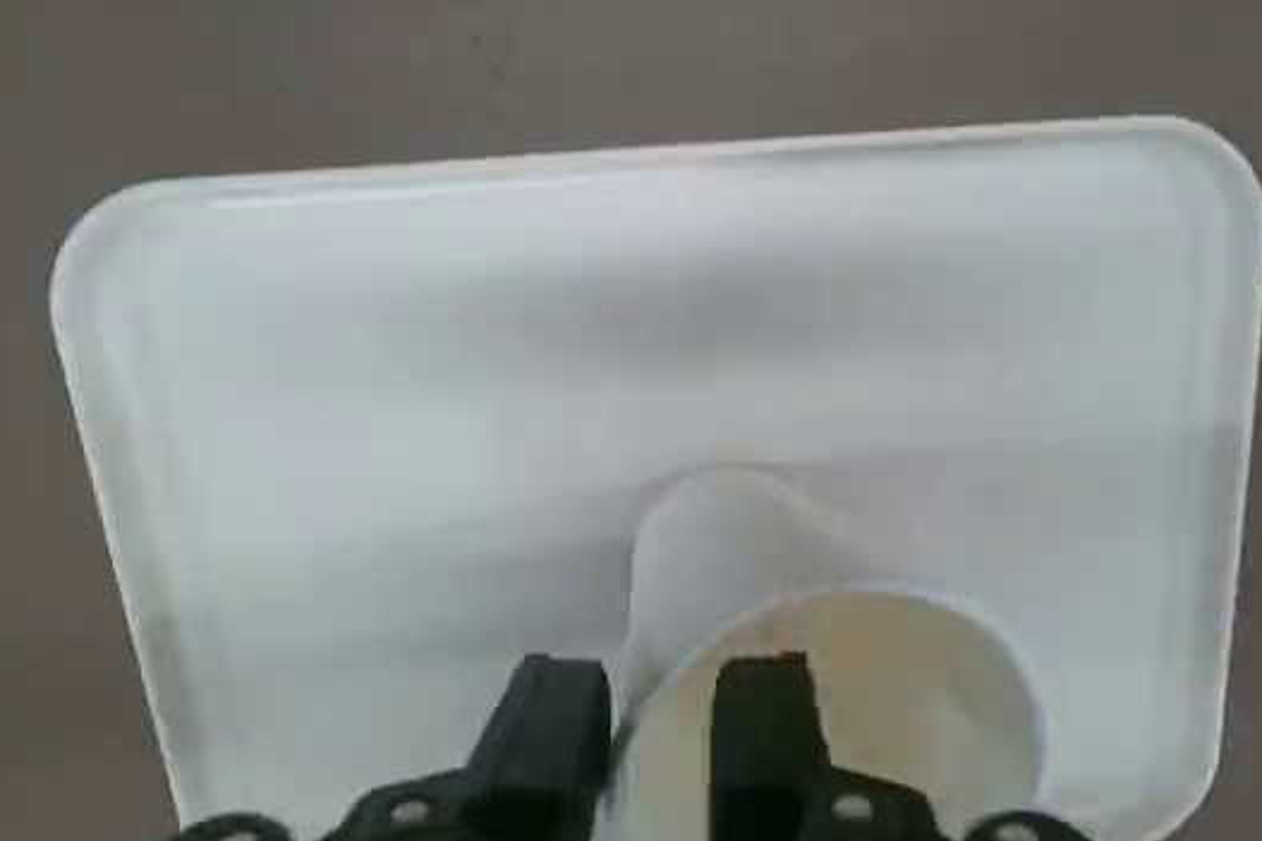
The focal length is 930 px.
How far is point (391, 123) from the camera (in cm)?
22.7
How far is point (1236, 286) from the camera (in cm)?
24.8
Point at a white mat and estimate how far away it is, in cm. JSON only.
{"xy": [384, 427], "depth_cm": 24.4}
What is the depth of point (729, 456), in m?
0.251
